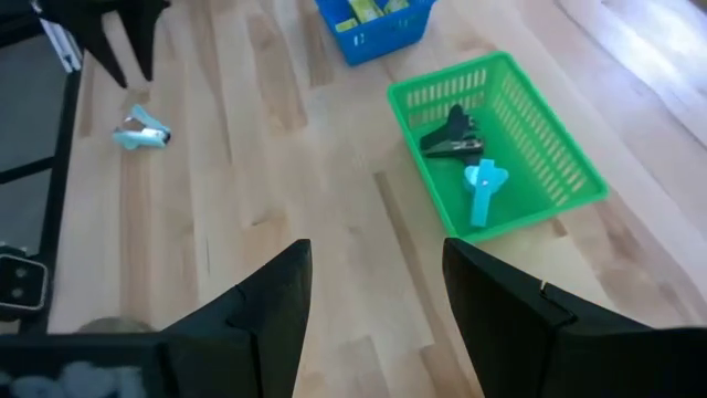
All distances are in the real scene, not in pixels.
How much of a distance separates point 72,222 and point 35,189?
0.247 feet

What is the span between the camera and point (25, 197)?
0.387 m

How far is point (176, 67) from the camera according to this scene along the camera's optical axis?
45.1 centimetres

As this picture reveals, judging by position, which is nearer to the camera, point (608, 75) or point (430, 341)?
point (430, 341)

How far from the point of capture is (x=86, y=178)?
38.9 cm

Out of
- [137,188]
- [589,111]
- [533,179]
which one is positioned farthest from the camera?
[137,188]

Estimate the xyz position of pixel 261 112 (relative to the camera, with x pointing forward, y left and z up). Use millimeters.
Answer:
(396, 100, 94)

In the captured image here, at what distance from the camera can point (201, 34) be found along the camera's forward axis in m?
0.475

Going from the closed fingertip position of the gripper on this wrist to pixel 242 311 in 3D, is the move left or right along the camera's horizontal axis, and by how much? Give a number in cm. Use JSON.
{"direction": "left", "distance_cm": 3.0}

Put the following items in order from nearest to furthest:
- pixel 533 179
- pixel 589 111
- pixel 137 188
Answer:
1. pixel 533 179
2. pixel 589 111
3. pixel 137 188

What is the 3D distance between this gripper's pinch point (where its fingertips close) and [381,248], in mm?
199

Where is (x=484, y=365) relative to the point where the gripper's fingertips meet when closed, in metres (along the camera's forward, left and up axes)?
(-0.027, -0.020, -0.020)

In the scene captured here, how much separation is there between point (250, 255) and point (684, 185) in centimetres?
37.0

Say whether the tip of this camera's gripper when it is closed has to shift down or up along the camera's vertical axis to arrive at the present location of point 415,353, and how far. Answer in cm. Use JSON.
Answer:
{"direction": "down", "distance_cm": 9.7}

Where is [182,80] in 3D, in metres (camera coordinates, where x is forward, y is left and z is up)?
(0.439, 0.207, 0.144)

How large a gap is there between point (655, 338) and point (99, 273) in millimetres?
401

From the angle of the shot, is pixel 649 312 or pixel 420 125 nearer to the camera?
pixel 649 312

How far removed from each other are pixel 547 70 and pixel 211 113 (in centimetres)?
36.4

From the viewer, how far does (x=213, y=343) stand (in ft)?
0.150

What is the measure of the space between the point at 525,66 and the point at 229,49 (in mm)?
350

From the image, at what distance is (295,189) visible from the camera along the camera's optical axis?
345 mm

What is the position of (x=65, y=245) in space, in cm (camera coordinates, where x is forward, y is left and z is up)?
(35.1, 28.2, -4.8)

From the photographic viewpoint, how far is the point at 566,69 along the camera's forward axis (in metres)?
0.365

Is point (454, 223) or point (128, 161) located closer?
point (454, 223)

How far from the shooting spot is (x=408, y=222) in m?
0.314

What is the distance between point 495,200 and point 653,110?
0.177m

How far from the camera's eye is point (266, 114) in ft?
1.292
